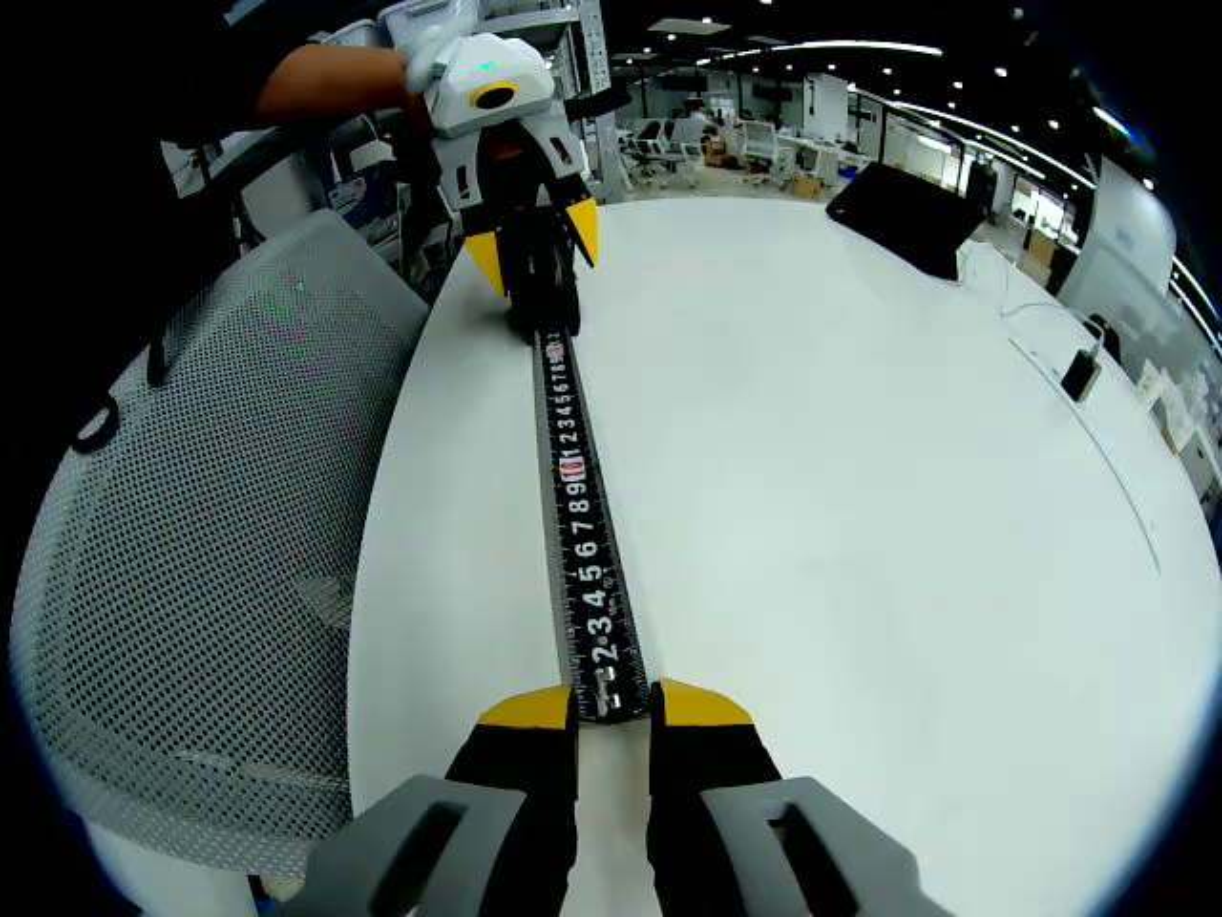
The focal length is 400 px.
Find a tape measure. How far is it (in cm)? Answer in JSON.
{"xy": [608, 679], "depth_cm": 11.7}
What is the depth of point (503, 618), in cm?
14.8
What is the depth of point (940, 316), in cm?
25.8
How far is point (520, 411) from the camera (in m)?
0.220
